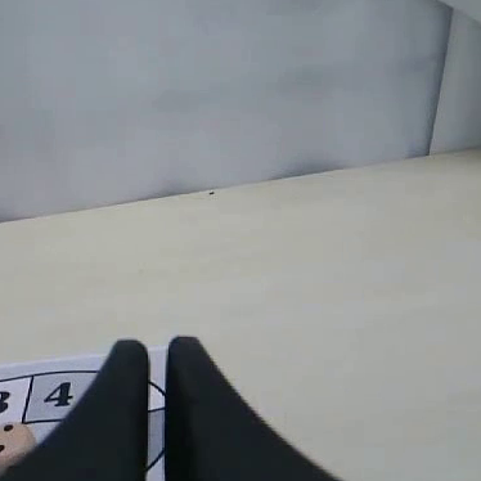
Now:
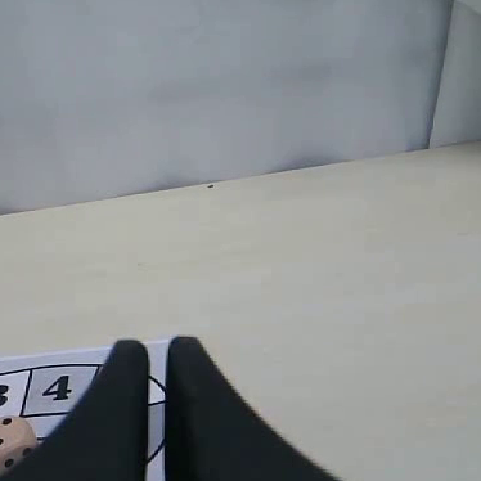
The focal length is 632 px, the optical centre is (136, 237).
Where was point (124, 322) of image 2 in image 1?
[125, 328]
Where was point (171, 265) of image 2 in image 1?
[173, 272]
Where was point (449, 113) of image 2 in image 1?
[449, 121]
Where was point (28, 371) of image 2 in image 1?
[30, 377]
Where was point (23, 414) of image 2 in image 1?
[25, 421]
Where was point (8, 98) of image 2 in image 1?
[9, 105]
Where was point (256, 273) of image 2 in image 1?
[257, 279]
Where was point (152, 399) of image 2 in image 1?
[152, 405]
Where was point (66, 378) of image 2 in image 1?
[67, 385]
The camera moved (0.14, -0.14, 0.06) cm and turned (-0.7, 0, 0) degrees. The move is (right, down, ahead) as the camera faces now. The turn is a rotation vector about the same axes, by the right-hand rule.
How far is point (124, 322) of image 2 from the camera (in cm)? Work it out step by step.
Match in image 1: (125, 328)
Lens distortion: small
With the camera's turn undone = (125, 328) rotated by (0.7, 0, 0) degrees = (125, 320)
Parallax in y = 320 - 322 = -2 px, too small to triangulate
Depth ≈ 50.2 cm
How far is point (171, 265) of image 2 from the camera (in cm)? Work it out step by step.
Match in image 1: (173, 272)
Lens distortion: small
With the camera's turn undone = (173, 272) rotated by (0.7, 0, 0) degrees = (173, 264)
Parallax in x = 173 - 171 = 2 px, too small to triangulate
Depth ≈ 57.4 cm
